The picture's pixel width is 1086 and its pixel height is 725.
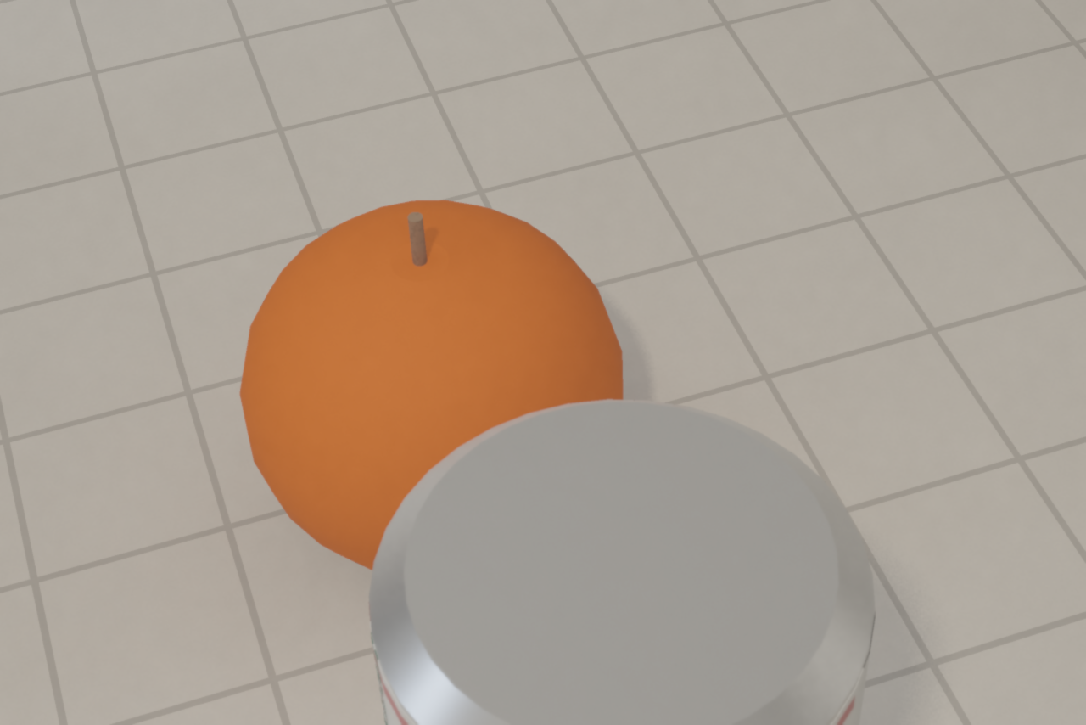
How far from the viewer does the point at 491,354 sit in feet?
1.09

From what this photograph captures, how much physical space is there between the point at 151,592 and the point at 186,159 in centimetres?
12.5

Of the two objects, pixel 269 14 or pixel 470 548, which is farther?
pixel 269 14

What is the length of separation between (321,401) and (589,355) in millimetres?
47

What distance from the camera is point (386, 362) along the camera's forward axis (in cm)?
33.0

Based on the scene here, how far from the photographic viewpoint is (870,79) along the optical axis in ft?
1.54

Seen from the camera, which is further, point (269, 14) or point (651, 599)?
point (269, 14)

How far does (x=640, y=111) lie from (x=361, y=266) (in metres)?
0.14

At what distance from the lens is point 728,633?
199mm

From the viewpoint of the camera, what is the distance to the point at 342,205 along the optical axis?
1.462 feet

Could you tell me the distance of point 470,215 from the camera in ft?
1.15

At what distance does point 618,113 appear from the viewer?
465 millimetres

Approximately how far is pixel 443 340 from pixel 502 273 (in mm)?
17

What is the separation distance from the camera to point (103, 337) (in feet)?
1.38

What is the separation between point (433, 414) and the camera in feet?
1.08

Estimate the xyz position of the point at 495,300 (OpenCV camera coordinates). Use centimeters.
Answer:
(-0.8, -1.1, 33.5)

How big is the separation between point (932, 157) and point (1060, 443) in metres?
0.09

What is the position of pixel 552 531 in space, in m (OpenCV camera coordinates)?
(0.001, 0.018, 0.209)

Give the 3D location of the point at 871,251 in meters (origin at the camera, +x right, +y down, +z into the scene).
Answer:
(0.071, -0.024, 0.430)

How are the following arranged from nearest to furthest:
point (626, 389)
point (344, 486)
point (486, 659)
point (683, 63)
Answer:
1. point (486, 659)
2. point (344, 486)
3. point (626, 389)
4. point (683, 63)

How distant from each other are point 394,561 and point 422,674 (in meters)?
0.01

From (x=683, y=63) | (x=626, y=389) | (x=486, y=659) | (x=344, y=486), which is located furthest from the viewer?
(x=683, y=63)

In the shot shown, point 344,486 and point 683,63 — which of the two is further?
point 683,63
